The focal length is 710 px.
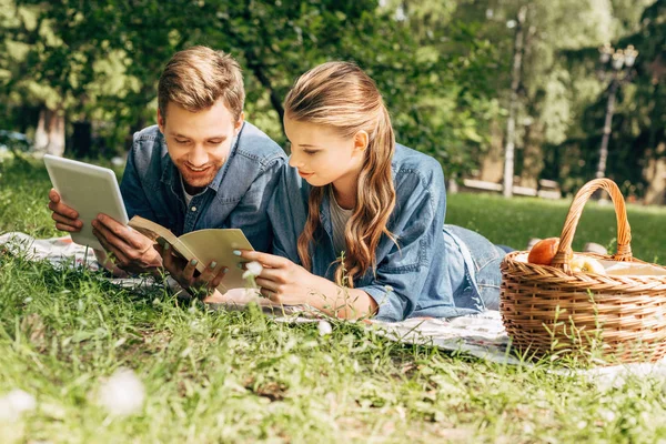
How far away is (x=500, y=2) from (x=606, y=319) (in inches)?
811

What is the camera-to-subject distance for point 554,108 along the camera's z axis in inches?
909

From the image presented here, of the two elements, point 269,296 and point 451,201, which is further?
point 451,201

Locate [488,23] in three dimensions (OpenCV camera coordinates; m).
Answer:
(4.70, -5.97, 21.28)

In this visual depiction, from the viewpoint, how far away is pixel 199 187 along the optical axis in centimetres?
367

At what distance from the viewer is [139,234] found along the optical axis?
342cm

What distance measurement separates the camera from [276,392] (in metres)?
2.23

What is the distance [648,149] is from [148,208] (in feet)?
69.1

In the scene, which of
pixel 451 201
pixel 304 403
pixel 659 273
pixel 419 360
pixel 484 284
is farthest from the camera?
pixel 451 201

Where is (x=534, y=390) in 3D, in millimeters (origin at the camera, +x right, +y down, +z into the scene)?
(705, 589, 2471)

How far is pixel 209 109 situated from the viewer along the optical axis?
3.29 metres

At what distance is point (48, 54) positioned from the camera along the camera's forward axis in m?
9.22

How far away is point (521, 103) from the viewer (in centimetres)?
2312

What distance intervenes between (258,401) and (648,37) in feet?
67.5

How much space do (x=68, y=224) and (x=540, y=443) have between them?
2516 mm

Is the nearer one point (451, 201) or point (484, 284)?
point (484, 284)

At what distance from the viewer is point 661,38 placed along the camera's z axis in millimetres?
19203

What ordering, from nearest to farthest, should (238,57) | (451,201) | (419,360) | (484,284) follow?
(419,360), (484,284), (238,57), (451,201)

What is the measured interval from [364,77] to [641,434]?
6.21 feet

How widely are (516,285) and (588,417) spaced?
0.73 meters

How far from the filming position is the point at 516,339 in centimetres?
287

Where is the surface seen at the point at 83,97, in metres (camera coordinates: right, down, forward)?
(-8.66, -4.34, 24.53)
